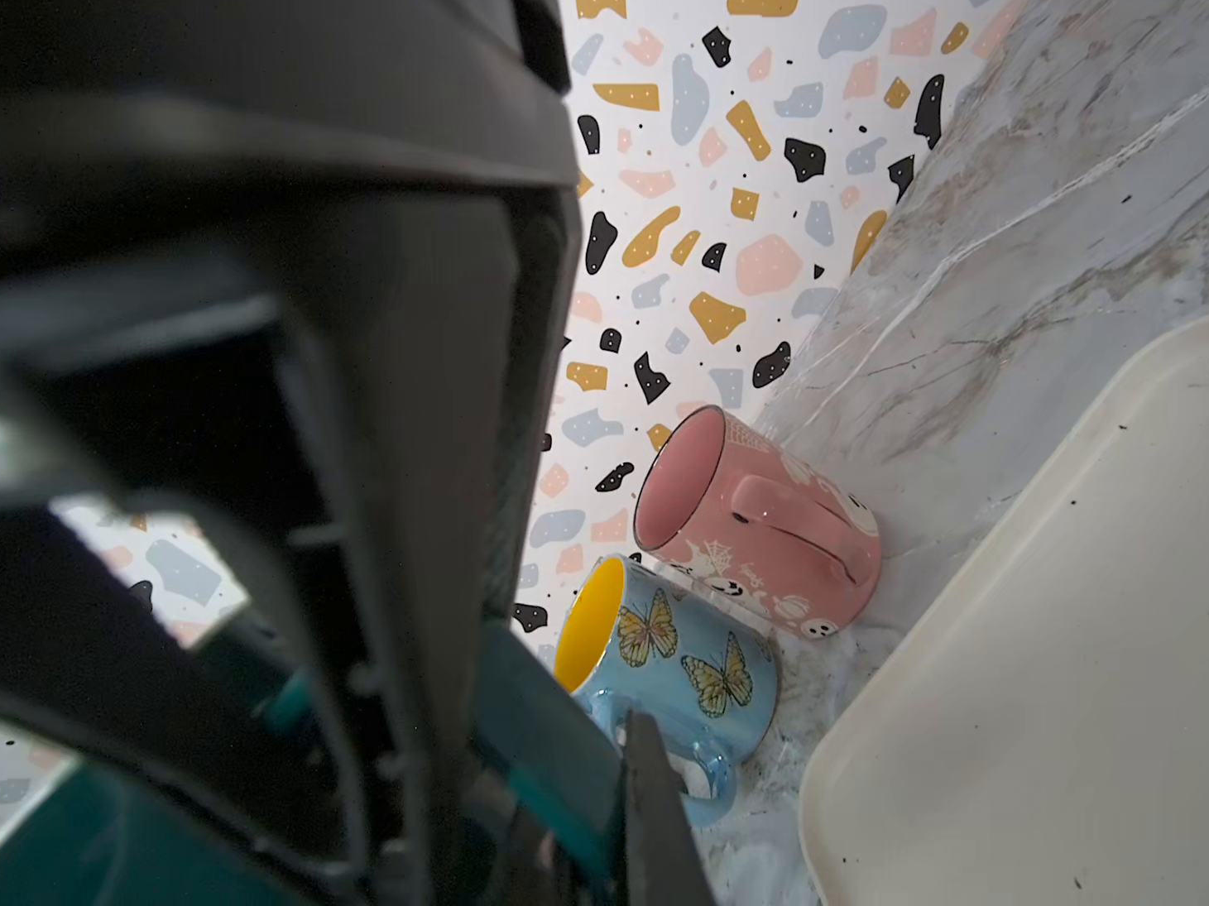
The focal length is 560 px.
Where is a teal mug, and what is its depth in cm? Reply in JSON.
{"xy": [652, 652], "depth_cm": 30.5}
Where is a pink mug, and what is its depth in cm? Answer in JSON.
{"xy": [741, 515], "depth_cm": 27.5}
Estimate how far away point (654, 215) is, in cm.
51.0
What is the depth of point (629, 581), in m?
0.32
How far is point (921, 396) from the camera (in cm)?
34.5
